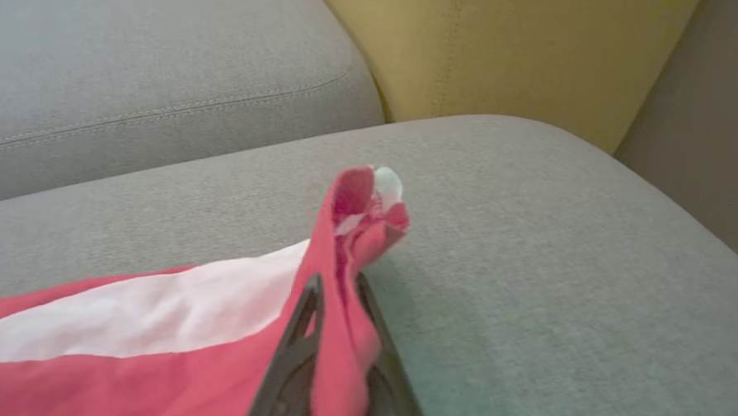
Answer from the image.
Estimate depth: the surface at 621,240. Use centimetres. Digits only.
22.9
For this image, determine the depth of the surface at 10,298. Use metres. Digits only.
0.164
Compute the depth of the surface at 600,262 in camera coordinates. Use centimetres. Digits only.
21.4
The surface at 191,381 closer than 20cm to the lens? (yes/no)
yes
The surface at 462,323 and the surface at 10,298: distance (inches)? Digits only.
8.0
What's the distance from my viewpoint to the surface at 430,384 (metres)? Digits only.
0.154
